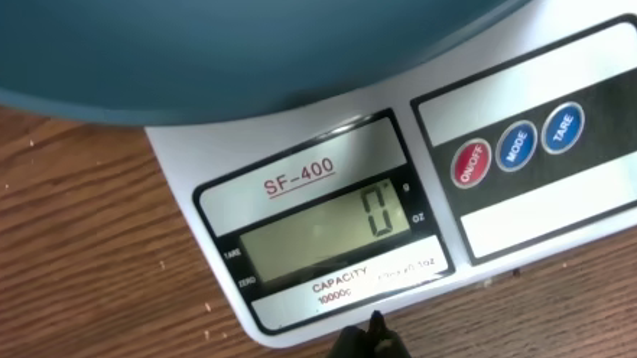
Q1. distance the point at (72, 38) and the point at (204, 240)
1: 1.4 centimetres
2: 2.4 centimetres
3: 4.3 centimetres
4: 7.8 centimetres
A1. 4

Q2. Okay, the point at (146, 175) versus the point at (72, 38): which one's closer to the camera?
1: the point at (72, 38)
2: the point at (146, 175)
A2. 1

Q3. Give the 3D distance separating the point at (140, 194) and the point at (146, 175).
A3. 0.7 centimetres

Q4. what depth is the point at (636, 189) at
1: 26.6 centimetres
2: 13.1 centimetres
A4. 2

